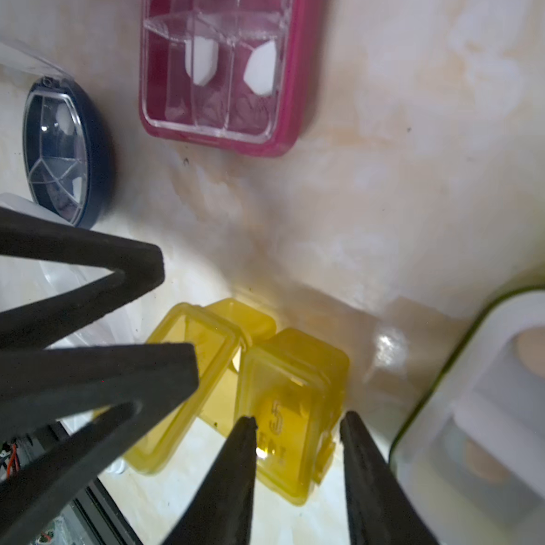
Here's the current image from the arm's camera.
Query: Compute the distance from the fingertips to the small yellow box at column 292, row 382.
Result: Approx. 0.02m.
